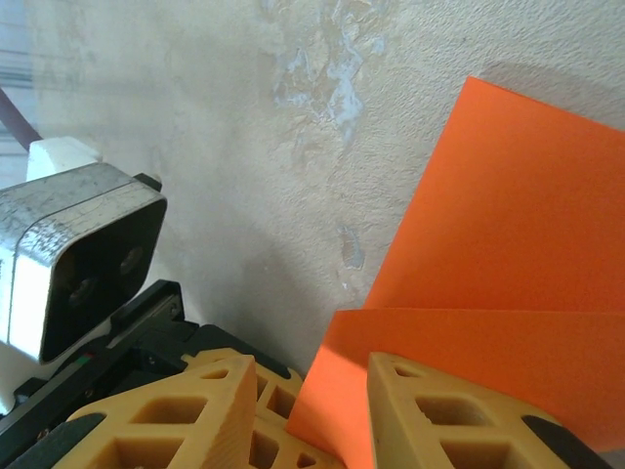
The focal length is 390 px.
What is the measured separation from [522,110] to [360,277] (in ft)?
0.21

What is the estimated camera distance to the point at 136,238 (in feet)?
0.38

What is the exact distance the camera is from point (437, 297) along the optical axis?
91 mm

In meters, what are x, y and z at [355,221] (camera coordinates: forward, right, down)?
(0.117, 0.014, -0.003)

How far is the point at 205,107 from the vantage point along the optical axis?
0.17m

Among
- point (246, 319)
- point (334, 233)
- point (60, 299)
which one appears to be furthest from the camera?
point (246, 319)

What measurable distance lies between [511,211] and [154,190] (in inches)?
3.88

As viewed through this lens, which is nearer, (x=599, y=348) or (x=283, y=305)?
(x=599, y=348)

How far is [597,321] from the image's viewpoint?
0.212 ft

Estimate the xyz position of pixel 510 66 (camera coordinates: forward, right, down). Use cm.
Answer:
(7.9, 4.1, -3.4)

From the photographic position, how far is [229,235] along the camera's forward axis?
175mm

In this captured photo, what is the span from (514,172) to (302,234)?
0.250 ft

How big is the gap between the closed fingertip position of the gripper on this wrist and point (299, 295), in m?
0.05

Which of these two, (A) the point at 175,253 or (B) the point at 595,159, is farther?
(A) the point at 175,253

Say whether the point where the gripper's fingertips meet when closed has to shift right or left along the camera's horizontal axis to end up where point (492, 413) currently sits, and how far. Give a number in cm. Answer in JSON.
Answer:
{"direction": "right", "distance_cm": 3.0}

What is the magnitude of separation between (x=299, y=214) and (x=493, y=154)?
0.07m

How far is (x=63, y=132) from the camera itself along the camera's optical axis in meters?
0.40

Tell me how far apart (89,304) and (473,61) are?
12.0cm

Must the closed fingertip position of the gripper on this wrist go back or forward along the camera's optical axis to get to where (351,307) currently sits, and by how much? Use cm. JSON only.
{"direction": "forward", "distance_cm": 3.0}

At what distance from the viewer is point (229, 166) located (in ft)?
0.54

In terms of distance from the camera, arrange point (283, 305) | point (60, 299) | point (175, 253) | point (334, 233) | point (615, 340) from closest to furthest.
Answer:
1. point (615, 340)
2. point (60, 299)
3. point (334, 233)
4. point (283, 305)
5. point (175, 253)

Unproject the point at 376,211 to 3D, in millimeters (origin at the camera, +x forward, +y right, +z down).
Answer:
(111, 19, -6)

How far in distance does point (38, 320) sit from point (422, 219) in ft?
0.33

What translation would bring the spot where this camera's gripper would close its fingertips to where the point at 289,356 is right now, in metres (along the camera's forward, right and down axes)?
(0.061, -0.009, 0.016)

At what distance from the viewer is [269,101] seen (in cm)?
13.9

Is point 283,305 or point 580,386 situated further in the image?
point 283,305

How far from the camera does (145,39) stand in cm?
21.0
